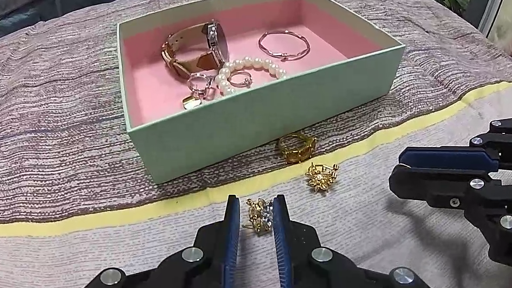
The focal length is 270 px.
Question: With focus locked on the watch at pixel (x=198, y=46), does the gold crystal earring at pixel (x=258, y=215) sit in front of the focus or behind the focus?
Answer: In front of the focus.

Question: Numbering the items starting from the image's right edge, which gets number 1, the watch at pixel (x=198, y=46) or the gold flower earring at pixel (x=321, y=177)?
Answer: The gold flower earring.

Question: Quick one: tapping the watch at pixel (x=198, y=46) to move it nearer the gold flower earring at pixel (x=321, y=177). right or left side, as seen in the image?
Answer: Left.

